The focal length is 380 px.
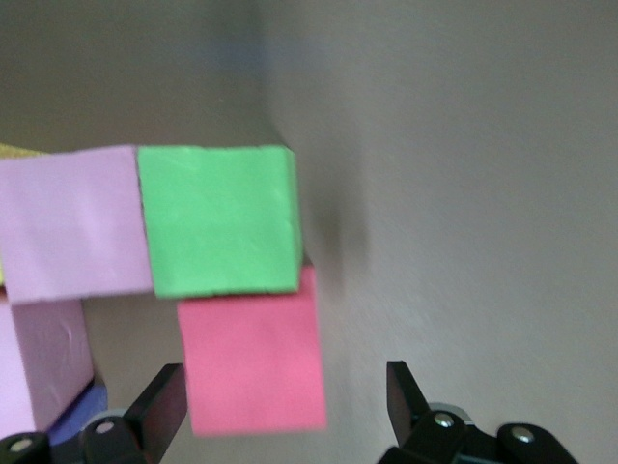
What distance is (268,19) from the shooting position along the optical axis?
19.9 cm

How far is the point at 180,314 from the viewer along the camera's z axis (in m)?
0.156

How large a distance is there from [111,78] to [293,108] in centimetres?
10.0

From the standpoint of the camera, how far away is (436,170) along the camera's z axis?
0.685 ft

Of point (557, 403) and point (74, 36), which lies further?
point (557, 403)

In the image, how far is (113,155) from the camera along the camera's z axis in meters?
0.147

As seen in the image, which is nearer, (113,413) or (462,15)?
(462,15)

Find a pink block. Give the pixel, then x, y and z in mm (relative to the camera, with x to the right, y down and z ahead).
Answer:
(70, 225), at (-97, -3, 150)

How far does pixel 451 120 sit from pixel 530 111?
0.044 metres

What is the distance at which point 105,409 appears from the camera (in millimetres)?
225

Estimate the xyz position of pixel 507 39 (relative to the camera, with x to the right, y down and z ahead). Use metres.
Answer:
(0.106, -0.105, 0.200)

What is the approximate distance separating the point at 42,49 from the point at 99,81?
0.034 meters

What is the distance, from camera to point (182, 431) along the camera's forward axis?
22.9 cm

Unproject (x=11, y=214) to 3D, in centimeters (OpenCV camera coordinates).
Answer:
(-12.1, -0.8, 14.9)

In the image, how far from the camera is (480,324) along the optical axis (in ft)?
0.724

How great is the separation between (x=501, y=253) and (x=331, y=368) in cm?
12.0

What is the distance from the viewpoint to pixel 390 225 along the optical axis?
213mm

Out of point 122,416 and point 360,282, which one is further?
point 360,282
